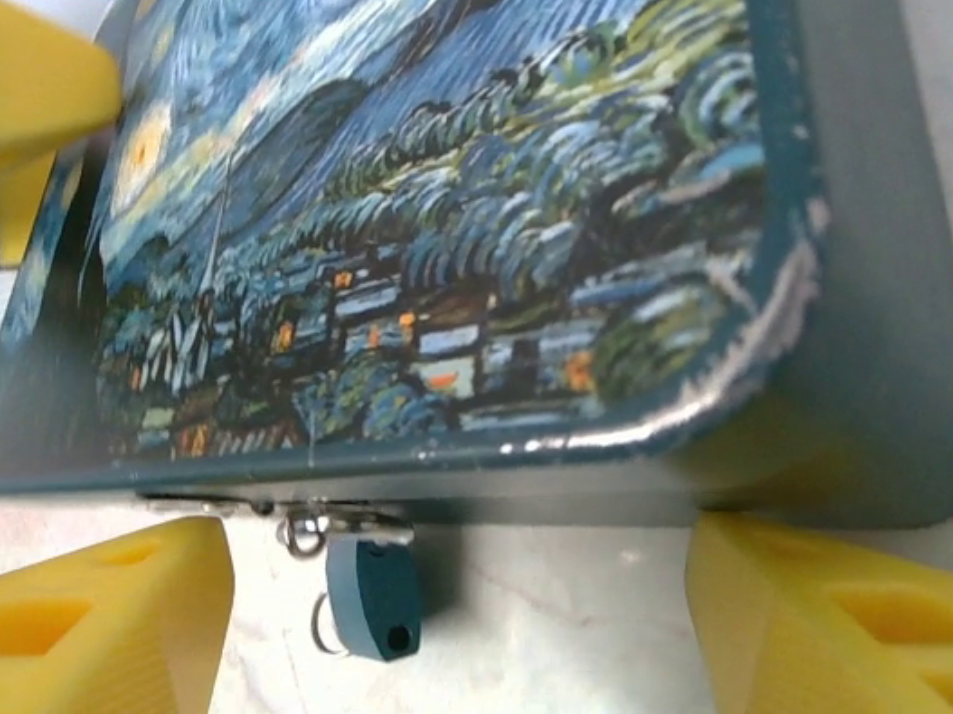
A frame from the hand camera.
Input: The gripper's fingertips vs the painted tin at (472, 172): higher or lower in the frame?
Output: lower
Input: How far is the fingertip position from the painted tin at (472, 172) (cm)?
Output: 5
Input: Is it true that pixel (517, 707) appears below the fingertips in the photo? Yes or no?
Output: yes
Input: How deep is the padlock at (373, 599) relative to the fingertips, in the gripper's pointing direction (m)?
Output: 0.02
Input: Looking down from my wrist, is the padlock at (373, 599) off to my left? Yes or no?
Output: yes
